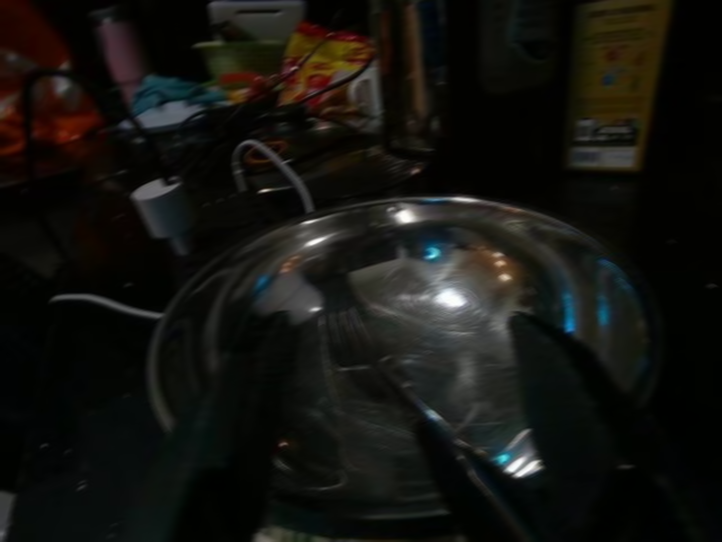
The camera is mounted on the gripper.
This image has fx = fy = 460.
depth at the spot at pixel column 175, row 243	32 cm
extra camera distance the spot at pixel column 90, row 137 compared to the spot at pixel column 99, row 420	62 cm
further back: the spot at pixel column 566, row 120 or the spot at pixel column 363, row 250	the spot at pixel column 566, row 120
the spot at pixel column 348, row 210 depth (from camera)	23 cm
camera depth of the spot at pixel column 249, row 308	19 cm
